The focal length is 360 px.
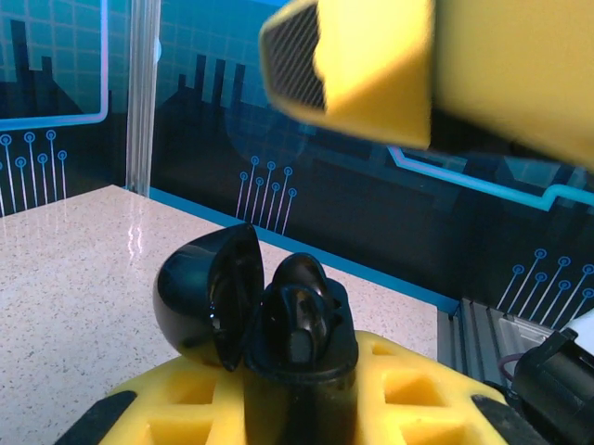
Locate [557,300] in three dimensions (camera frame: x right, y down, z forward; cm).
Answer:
(44.3, 13.4, 60.8)

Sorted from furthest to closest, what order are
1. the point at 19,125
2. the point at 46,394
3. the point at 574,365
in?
the point at 19,125
the point at 46,394
the point at 574,365

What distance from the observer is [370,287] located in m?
0.63

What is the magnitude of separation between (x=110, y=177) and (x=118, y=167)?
0.03 meters

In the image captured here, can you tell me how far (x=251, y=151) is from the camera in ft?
2.38

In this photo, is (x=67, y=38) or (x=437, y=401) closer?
(x=437, y=401)

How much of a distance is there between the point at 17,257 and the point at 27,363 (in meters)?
0.21

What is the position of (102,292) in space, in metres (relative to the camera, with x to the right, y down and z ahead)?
(-0.257, 0.093, 0.474)

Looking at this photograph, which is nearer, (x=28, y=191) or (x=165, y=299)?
(x=165, y=299)

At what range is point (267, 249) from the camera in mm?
673

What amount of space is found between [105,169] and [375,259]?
58.4 centimetres

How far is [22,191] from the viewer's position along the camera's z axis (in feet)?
1.98

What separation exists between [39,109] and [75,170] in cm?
13.1

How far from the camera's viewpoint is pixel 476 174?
59.5 centimetres

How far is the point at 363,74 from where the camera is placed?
0.05 m

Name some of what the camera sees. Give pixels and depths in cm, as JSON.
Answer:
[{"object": "black charging case", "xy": [299, 357], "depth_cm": 6.2}, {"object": "glossy black earbud", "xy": [299, 320], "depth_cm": 6.3}]

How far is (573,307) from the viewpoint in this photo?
60.3cm

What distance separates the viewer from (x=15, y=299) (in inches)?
16.95
